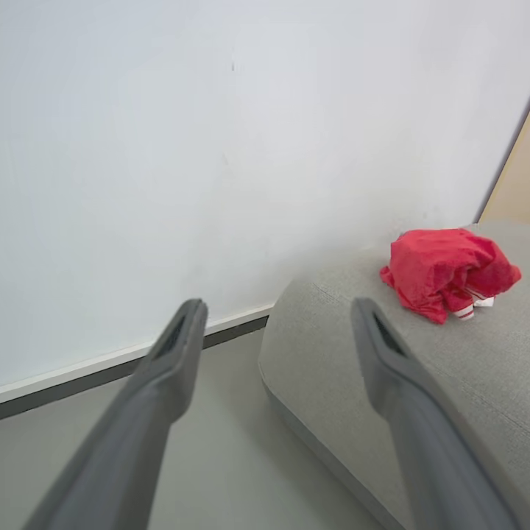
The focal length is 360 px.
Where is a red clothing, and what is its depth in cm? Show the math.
Pixel: (450, 267)
Edges: (401, 303), (485, 238)
Span in the image = √((485 − 401)² + (303 − 238)²) = 106 px
True span ≈ 14.2 cm
Distance = focal length × true span / span in the image = 360 × 14.2 / 106 = 48.2 cm
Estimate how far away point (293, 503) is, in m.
0.61
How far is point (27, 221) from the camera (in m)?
0.50
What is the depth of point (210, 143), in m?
0.63
